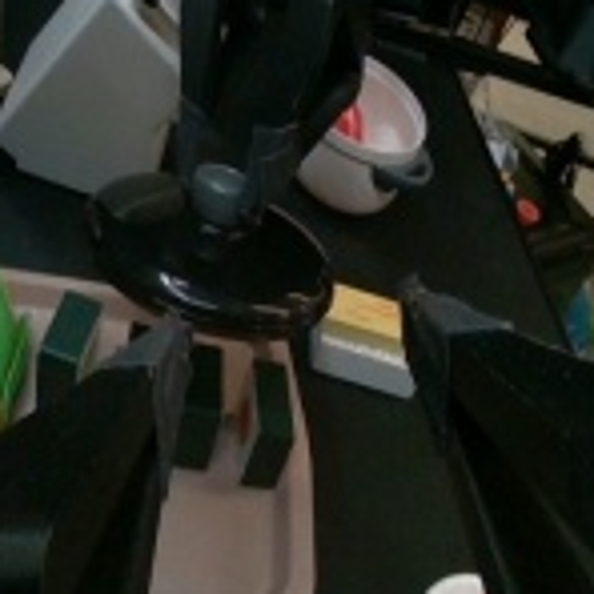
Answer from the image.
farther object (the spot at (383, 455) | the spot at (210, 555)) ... the spot at (383, 455)
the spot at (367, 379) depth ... 42 cm
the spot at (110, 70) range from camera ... 38 cm
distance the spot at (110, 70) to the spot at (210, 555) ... 22 cm
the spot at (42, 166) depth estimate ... 42 cm
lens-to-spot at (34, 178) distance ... 43 cm
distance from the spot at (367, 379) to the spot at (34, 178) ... 25 cm
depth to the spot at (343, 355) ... 41 cm
